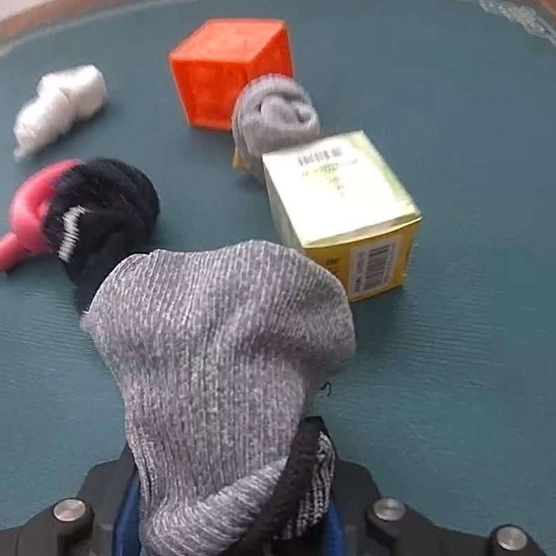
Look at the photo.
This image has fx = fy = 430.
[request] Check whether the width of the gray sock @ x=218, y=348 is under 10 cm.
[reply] Yes
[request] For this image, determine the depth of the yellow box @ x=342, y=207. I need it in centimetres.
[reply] ~14 cm
